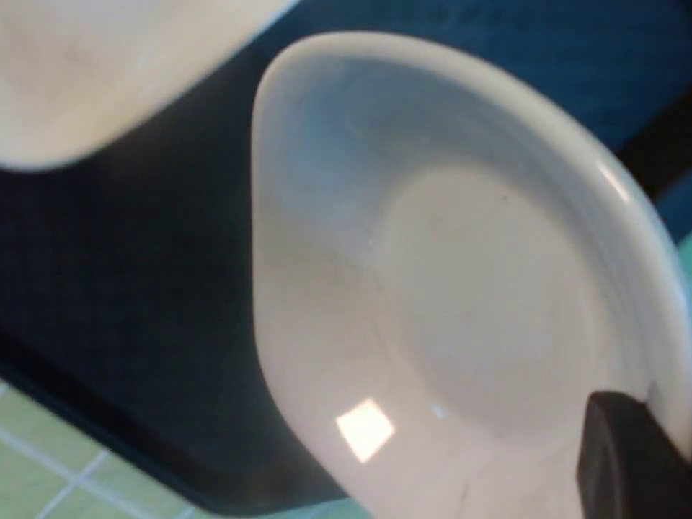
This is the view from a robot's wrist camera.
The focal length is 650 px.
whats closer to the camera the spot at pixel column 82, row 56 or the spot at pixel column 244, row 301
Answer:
spot at pixel column 82, row 56
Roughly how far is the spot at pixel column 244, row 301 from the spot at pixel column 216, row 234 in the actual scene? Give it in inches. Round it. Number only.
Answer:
1
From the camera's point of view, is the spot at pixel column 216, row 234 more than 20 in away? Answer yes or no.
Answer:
no
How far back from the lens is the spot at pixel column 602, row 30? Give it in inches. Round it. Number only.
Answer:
9
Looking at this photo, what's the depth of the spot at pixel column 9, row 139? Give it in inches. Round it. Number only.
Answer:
9
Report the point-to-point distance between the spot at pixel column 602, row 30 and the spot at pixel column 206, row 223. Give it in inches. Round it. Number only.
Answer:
6
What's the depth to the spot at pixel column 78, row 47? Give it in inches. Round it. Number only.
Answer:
8
